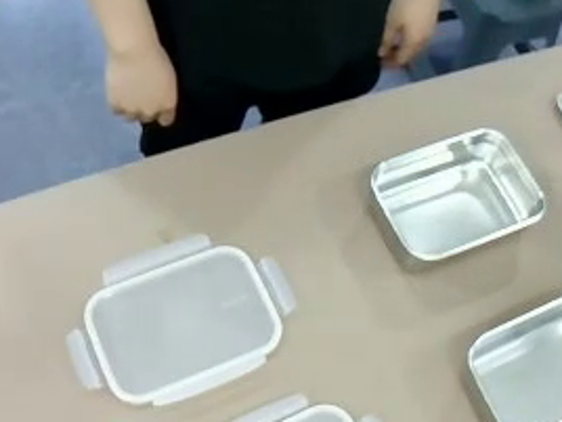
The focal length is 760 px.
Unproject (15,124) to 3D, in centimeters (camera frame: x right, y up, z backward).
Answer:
(-70.1, 23.2, -192.8)

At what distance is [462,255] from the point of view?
0.843 metres

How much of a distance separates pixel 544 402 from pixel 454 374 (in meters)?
0.105

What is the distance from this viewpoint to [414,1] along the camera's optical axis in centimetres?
92.4

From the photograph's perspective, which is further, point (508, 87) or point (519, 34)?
point (519, 34)

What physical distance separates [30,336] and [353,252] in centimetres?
35.9

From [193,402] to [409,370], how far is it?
22.6cm

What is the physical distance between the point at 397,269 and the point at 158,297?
26.2 cm

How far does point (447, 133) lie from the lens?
931mm

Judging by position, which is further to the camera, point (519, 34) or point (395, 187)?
point (519, 34)

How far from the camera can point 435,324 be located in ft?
2.630

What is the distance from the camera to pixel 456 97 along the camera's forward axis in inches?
37.77

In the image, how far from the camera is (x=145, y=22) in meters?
0.760

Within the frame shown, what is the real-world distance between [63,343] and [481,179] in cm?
51.5

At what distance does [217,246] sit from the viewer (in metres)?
0.819

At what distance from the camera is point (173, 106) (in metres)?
0.829

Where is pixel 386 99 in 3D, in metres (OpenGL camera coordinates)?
(0.133, 0.140, -0.943)

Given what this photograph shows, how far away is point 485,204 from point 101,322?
461 mm

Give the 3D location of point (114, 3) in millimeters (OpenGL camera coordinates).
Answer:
(-166, 209, -732)

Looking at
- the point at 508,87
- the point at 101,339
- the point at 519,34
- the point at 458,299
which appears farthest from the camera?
the point at 519,34

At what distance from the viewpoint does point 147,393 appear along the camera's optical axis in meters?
0.724

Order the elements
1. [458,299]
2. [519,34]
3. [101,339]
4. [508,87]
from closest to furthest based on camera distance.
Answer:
1. [101,339]
2. [458,299]
3. [508,87]
4. [519,34]

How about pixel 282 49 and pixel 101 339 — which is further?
pixel 282 49
